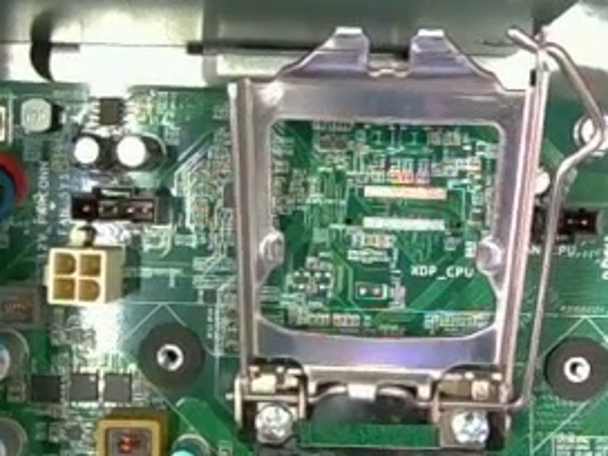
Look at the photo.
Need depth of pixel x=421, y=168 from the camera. Roughly 0.162 metres.
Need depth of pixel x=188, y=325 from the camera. Roughly 0.164 metres.
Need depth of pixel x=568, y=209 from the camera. Roughly 0.159 metres.
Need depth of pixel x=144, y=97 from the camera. Roughly 0.164 metres.
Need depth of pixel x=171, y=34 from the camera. Roughly 0.164 metres.
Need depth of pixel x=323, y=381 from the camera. Roughly 0.162 metres.
